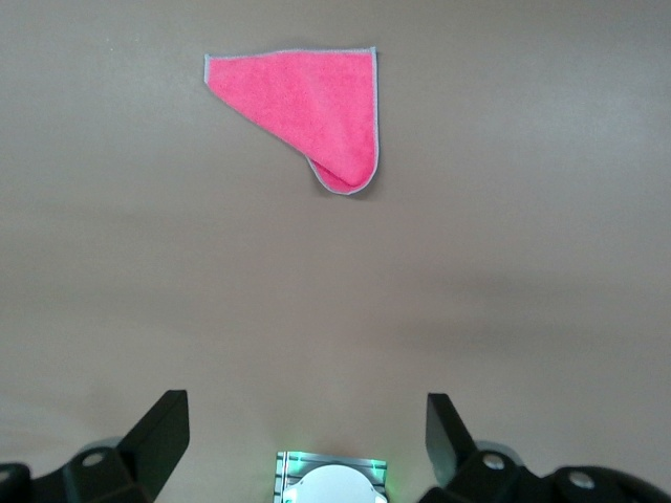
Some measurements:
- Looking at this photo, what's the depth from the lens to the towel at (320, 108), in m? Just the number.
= 0.57
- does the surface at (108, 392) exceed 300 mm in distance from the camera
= Yes
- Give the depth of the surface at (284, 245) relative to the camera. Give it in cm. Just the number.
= 62
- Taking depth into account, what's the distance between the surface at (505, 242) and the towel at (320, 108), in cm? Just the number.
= 34
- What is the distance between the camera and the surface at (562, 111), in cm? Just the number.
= 57
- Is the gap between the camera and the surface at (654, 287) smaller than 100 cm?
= Yes
